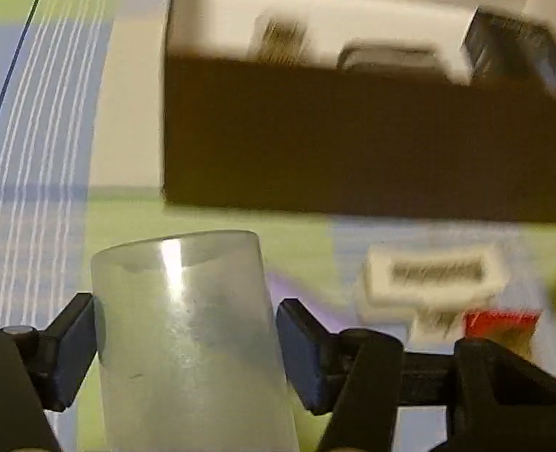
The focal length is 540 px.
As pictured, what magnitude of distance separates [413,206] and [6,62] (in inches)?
12.19

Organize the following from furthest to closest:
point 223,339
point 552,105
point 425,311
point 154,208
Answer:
point 154,208
point 425,311
point 552,105
point 223,339

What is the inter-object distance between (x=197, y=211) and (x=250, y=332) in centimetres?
18.9

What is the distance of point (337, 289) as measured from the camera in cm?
31.2

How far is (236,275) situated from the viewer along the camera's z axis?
147 mm

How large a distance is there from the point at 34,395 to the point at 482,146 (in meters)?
0.27

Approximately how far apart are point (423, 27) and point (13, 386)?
46.8 centimetres

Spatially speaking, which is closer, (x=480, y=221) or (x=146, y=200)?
(x=146, y=200)

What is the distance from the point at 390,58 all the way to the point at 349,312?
198 mm

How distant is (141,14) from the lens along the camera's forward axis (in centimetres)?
41.1

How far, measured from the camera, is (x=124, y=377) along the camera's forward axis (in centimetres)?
13.6

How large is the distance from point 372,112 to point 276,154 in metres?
0.06

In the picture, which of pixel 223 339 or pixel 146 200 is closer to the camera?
pixel 223 339

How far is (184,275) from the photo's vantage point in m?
0.14

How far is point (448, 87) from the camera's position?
0.798ft

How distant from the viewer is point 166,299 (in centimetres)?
14.0

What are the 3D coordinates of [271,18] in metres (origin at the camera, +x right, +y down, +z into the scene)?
(-0.002, -0.156, 0.390)

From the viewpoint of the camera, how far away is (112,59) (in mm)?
377

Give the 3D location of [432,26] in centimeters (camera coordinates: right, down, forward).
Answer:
(14.7, -17.8, 46.1)

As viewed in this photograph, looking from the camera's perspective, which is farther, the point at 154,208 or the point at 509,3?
the point at 509,3

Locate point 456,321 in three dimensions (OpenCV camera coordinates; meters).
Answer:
(0.103, 0.055, 0.296)

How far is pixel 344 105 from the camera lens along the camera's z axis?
0.25 metres

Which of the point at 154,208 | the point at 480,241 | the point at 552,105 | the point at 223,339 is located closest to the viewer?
the point at 223,339
